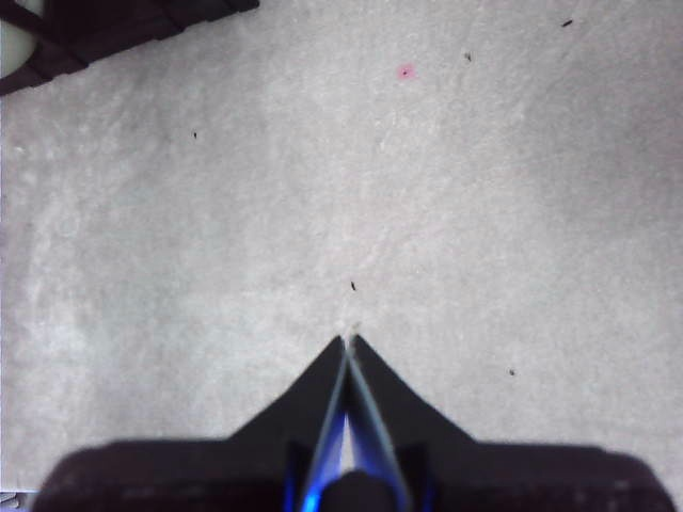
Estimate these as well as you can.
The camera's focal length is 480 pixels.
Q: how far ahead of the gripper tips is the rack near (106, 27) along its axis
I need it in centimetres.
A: about 28.1 centimetres
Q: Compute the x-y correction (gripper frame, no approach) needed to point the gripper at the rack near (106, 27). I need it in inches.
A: left 7.1 inches; up 4.0 inches
